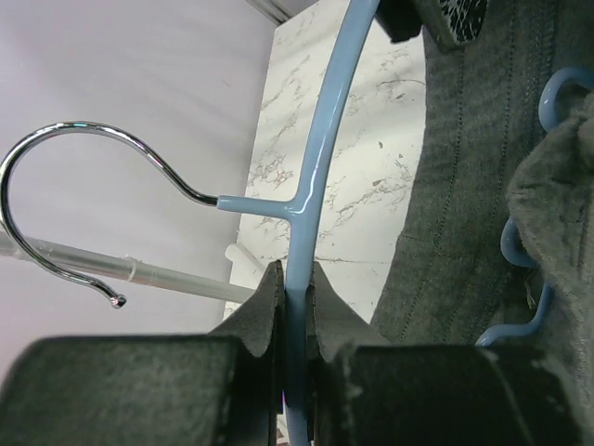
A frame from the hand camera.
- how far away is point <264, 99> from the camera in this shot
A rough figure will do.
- About 77 centimetres.
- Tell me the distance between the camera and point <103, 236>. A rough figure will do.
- About 56 centimetres.
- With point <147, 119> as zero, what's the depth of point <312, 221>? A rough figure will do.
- About -51 centimetres.
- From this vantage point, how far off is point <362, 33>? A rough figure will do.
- About 10 centimetres.
